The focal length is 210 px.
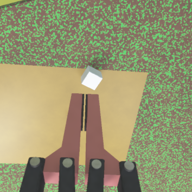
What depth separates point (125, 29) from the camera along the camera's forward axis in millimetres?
352

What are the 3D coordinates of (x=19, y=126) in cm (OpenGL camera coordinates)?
(-15.9, -6.3, -43.9)

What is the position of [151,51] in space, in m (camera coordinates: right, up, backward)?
(0.098, 0.079, -0.378)

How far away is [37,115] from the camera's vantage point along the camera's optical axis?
428 millimetres

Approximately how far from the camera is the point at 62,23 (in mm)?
336

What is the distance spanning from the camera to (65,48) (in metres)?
0.36

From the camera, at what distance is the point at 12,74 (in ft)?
1.23

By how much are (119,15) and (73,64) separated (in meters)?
0.12

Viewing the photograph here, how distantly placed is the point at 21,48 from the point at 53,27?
6.8 cm

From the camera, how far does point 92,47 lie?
14.28 inches

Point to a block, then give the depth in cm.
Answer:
(91, 77), 36.4 cm

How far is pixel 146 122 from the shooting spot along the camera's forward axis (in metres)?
0.47

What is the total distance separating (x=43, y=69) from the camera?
14.81 inches
